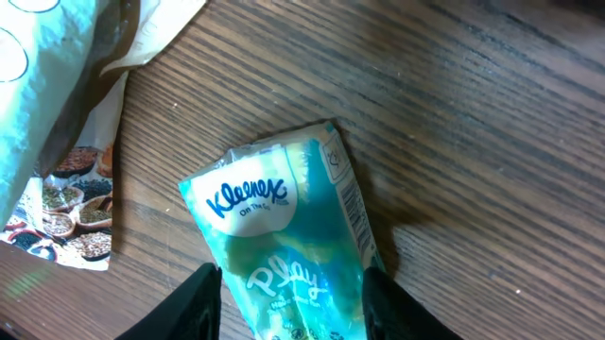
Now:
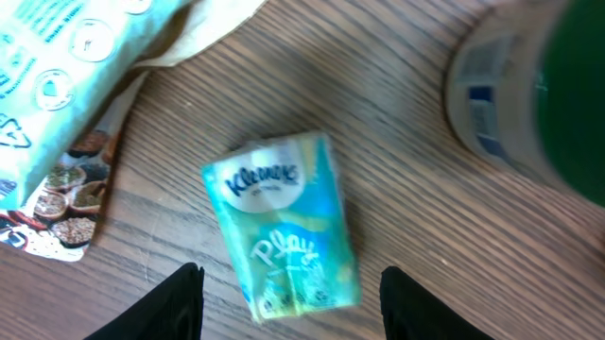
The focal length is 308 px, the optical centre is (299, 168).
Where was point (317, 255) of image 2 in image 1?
[323, 290]
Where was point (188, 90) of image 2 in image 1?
[171, 88]
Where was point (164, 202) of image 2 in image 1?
[172, 213]
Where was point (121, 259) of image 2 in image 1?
[145, 267]
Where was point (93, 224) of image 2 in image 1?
[109, 237]
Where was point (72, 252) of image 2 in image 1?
[96, 264]
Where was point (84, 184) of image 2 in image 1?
[85, 202]
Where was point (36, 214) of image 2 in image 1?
[49, 233]
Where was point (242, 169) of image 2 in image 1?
[224, 185]
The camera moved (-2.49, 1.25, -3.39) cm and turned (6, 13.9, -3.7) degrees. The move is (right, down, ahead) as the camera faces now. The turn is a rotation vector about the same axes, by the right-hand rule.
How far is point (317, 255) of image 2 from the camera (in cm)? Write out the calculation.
Same point in image 1: (323, 290)
Lens distortion: small
Corrected for the turn = (323, 290) rotated by (-6, -13.9, 3.7) degrees = (237, 330)
Parallax in x = 237 - 317 = -80 px
Pixels from centre = 237 - 299 = -62 px
Depth = (focal length · move right - pixels from centre · move ahead) / parallax = (308 · (-2.49) - (-62) · (-3.39)) / (-80) = (-766.92 - 210.18) / (-80) = -977.1 / (-80) = 12.2 cm
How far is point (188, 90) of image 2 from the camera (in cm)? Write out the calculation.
Same point in image 1: (171, 88)
Lens distortion: small
Corrected for the turn = (171, 88) rotated by (-6, -13.9, 3.7) degrees = (82, 101)
Parallax in x = 82 - 188 = -106 px
Pixels from centre = 82 - 299 = -217 px
Depth = (focal length · move right - pixels from centre · move ahead) / parallax = (308 · (-2.49) - (-217) · (-3.39)) / (-106) = (-766.92 - 735.63) / (-106) = -1502.55 / (-106) = 14.2 cm
